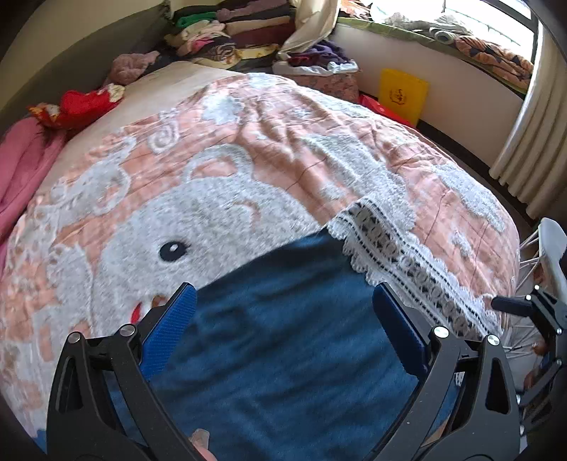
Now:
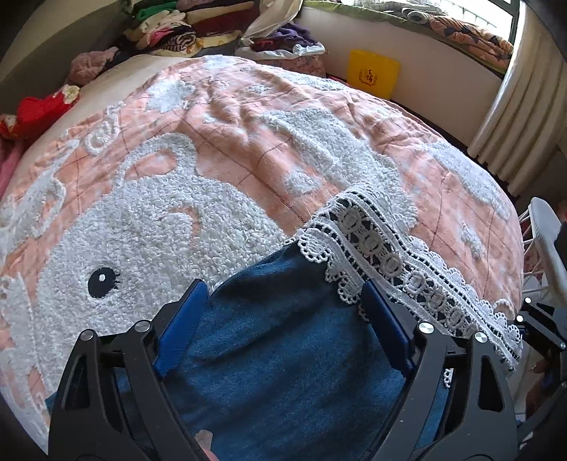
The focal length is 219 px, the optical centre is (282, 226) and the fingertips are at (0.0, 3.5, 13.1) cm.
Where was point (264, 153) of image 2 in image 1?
[306, 169]
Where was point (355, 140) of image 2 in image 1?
[374, 162]
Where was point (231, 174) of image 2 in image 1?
[281, 182]
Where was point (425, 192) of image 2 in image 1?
[425, 204]
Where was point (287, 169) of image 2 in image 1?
[322, 182]
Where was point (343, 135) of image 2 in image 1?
[365, 158]
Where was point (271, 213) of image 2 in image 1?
[310, 210]
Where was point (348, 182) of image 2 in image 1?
[365, 193]
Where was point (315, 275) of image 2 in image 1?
[336, 248]
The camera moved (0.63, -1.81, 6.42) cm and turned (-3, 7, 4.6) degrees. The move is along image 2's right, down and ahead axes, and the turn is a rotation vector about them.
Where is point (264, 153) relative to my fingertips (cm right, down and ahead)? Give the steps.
Same point in image 1: (306, 169)
Lens distortion: too large to triangulate
Depth ~ 16.8 cm
Right of the camera ~ -1.5 cm
Down from the camera ~ -5.8 cm
Offset = (right, down, depth) - fingertips = (-1.5, -5.8, 16.8) - (0.0, 3.5, 13.1) = (-1.5, -9.3, 3.7) cm
Between the fingers? no
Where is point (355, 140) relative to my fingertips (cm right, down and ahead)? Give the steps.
Same point in image 1: (374, 162)
Lens distortion: too large to triangulate
Depth ~ 19.2 cm
Right of the camera ~ 7.1 cm
Down from the camera ~ -8.3 cm
Offset = (right, down, depth) - fingertips = (7.1, -8.3, 19.2) - (0.0, 3.5, 13.1) = (7.1, -11.8, 6.1) cm
Between the fingers? no
